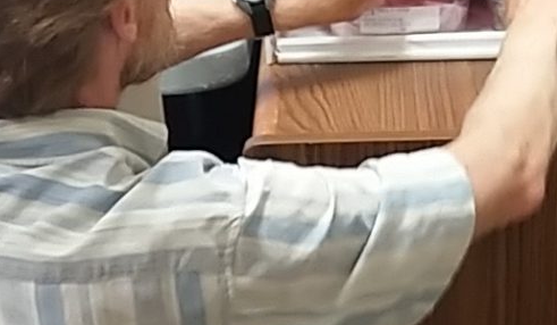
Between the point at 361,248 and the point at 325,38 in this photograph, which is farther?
the point at 325,38

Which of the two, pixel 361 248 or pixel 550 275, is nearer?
pixel 361 248

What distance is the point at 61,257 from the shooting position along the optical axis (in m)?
0.90

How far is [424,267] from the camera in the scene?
37.0 inches

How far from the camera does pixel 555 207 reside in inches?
51.2

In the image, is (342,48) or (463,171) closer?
(463,171)

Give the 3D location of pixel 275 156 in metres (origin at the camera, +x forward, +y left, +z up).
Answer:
(1.30, 0.00, 0.01)

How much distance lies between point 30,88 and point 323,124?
46cm

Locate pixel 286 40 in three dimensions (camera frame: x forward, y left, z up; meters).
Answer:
(1.47, -0.01, 0.12)

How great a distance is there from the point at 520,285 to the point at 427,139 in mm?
156

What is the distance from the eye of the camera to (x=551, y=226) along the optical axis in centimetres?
131

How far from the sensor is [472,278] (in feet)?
4.35

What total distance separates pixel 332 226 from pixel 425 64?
572 millimetres

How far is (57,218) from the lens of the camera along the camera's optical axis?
35.5 inches

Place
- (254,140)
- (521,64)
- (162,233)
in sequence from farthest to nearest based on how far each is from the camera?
1. (254,140)
2. (521,64)
3. (162,233)

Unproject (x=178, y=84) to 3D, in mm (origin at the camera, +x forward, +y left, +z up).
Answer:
(1541, 98, 77)

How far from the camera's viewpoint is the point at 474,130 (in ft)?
3.31

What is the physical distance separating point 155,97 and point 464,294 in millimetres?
314

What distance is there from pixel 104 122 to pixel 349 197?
0.15 metres

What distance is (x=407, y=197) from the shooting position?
36.8 inches

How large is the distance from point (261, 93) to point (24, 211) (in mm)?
532

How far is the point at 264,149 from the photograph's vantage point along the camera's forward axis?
1.30 meters

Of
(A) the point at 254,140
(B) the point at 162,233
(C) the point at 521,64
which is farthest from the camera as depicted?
(A) the point at 254,140
